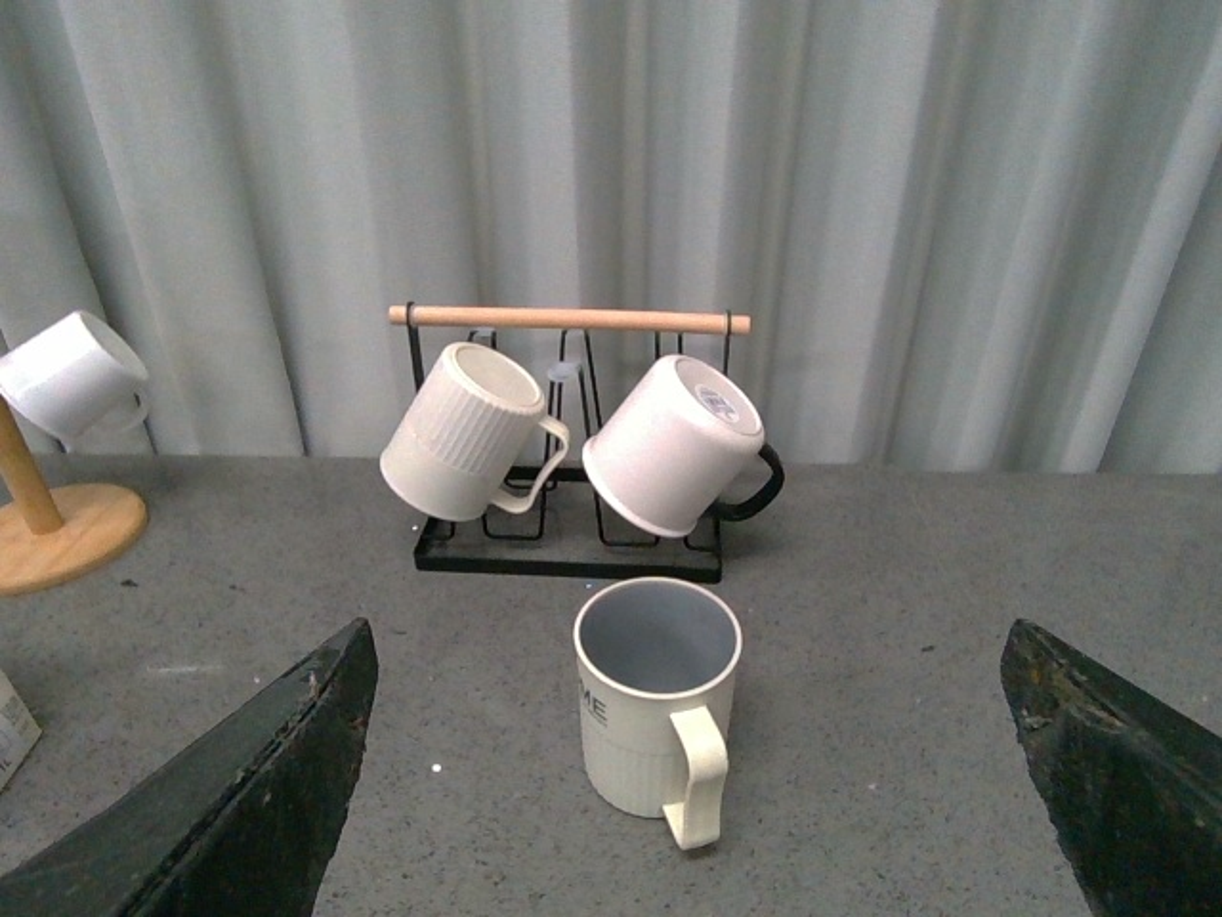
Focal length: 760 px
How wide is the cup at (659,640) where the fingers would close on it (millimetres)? 71
